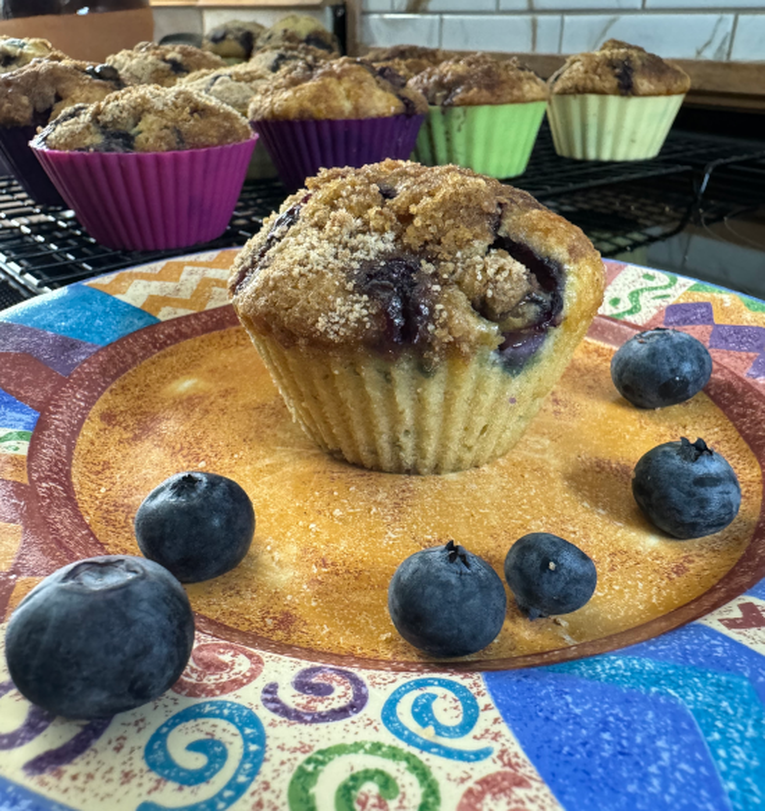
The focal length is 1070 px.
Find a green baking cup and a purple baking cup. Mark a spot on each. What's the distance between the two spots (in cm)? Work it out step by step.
Green baking cup: at (481, 137), depth ≈ 44.3 cm
Purple baking cup: at (152, 194), depth ≈ 34.9 cm
Offset across the image ≈ 12.3 cm
Depth offset = 44.3 − 34.9 = 9.4 cm
Total distance = √(offset across the image² + depth offset²) = √(12.3² + 9.4²) = 15.5 cm
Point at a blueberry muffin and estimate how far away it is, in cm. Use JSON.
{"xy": [416, 310], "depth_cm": 23.8}
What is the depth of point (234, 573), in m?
0.226
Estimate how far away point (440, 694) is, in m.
0.189
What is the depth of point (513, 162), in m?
0.461
